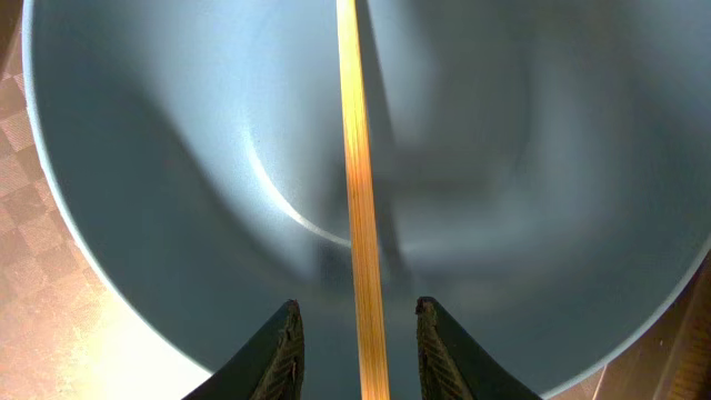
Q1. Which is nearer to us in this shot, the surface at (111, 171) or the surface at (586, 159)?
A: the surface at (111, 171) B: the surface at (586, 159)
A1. A

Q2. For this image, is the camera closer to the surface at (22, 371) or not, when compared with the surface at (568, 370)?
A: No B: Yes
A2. A

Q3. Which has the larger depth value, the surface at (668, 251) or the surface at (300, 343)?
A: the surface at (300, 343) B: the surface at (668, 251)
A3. B

